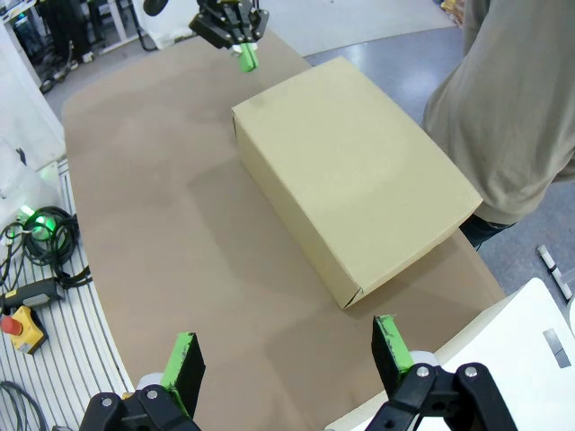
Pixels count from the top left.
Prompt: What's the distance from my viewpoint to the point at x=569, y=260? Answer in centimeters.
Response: approx. 135.5 centimeters

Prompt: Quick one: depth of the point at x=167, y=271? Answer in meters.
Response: approx. 0.489 meters

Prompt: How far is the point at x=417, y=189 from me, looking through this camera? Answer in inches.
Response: approx. 16.5 inches

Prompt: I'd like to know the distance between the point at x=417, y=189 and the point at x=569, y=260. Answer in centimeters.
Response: approx. 172.8 centimeters

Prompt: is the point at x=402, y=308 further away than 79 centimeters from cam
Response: no

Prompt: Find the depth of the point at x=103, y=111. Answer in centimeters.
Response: approx. 65.5 centimeters

